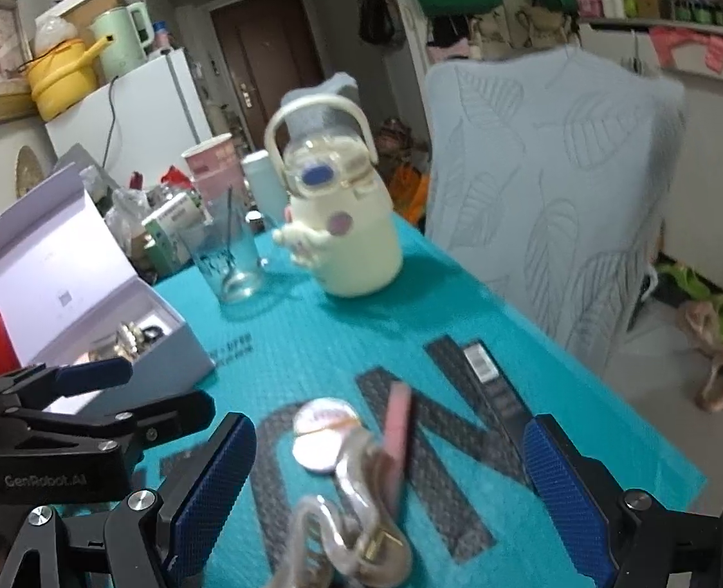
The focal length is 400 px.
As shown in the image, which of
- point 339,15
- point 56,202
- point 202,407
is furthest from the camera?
point 339,15

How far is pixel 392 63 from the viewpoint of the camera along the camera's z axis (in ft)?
7.434

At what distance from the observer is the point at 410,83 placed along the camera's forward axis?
2.145m

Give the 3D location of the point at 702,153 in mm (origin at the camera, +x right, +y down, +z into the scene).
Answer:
(1159, -506, 924)

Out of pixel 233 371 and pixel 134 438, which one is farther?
pixel 233 371

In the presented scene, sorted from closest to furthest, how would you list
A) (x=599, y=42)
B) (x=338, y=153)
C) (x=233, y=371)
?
(x=338, y=153) → (x=233, y=371) → (x=599, y=42)

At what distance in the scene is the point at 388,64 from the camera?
231.9cm

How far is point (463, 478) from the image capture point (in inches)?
8.36

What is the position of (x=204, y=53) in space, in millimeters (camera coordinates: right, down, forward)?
(-1545, -2311, 3101)

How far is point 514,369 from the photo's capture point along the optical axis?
267mm

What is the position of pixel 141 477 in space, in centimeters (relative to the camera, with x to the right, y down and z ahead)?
(-19.2, 15.4, 27.5)

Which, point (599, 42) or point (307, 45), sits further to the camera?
point (307, 45)

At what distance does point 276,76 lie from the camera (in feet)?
11.609

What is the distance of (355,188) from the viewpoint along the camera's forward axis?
1.108 feet

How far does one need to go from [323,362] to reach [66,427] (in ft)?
0.772

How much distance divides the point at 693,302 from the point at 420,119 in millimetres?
1824

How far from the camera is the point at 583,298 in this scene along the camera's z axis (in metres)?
0.339

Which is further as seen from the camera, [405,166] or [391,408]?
[405,166]

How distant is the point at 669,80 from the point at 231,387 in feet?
1.506

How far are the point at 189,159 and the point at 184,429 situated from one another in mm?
520

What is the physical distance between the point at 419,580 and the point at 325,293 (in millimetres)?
310

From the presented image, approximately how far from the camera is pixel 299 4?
3.179m

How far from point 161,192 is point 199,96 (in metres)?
0.458
